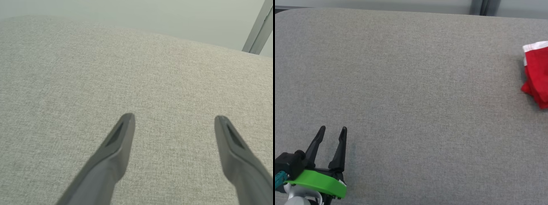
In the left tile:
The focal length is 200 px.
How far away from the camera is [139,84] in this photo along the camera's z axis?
0.834ft

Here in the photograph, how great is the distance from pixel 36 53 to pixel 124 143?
25.5 cm

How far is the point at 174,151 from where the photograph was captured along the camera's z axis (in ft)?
0.613

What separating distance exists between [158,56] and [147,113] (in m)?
0.127

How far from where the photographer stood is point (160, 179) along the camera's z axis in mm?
167

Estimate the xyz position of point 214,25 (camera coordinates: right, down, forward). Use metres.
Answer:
(0.255, -0.253, 0.634)

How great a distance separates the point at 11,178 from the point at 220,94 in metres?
0.236

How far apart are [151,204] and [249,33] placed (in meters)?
0.683

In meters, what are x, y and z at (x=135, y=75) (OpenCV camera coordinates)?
(-0.001, -0.036, 0.268)

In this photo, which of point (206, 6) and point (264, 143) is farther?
point (206, 6)

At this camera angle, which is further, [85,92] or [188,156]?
[85,92]

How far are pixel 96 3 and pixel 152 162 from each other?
1.987 ft

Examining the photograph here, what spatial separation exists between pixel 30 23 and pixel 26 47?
3.69 inches

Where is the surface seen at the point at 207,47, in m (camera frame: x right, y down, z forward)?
(0.136, -0.108, 0.375)

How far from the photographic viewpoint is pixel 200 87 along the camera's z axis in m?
0.260

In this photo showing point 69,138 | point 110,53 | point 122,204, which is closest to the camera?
point 122,204

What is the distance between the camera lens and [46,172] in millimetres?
168

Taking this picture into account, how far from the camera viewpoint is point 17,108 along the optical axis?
21.5cm

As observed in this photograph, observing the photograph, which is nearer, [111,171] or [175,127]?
[111,171]

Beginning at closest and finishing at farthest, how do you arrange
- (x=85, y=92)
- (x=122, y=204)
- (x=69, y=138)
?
(x=122, y=204) < (x=69, y=138) < (x=85, y=92)

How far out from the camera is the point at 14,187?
0.521 ft

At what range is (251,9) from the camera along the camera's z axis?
0.590 metres

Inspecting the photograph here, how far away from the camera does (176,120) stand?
215mm
